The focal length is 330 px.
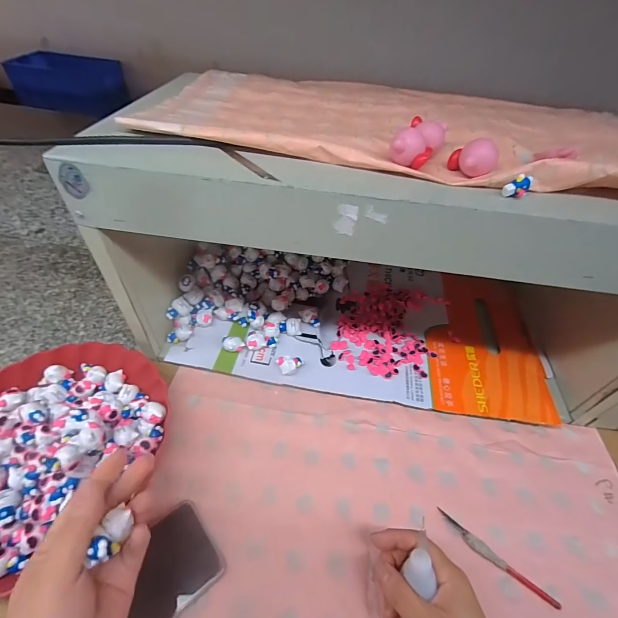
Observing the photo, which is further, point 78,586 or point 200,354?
point 200,354

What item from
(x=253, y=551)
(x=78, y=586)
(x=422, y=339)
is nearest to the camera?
(x=78, y=586)

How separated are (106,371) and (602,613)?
0.578 m

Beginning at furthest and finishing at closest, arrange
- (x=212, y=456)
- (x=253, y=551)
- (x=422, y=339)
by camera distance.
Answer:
(x=422, y=339) → (x=212, y=456) → (x=253, y=551)

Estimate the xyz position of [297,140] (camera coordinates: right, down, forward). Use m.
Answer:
(-0.009, -0.141, 0.277)

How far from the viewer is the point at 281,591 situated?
0.306m

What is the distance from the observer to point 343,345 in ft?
1.582

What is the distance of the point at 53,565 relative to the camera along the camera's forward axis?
202mm

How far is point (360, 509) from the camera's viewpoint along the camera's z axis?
35.3 centimetres

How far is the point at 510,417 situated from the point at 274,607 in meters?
0.337

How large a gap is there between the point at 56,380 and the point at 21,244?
357 millimetres

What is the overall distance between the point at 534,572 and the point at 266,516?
0.873ft

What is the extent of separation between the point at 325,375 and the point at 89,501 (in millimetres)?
288

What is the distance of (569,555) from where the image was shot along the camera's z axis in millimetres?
332

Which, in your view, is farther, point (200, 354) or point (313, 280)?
point (313, 280)

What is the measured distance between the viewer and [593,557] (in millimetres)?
333

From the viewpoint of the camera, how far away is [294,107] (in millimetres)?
369

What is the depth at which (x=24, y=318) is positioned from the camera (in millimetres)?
504

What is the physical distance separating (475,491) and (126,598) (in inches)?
13.43

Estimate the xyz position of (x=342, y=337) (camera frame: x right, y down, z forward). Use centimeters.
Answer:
(5.0, 4.3, 49.7)

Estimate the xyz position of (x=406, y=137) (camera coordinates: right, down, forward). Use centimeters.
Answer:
(7.8, -13.7, 26.5)

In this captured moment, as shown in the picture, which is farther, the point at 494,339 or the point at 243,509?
the point at 494,339

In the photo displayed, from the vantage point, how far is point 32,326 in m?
0.495
